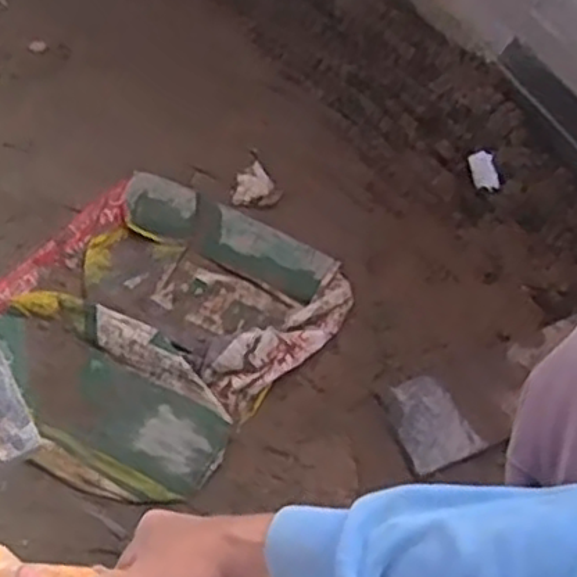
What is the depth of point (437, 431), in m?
0.866
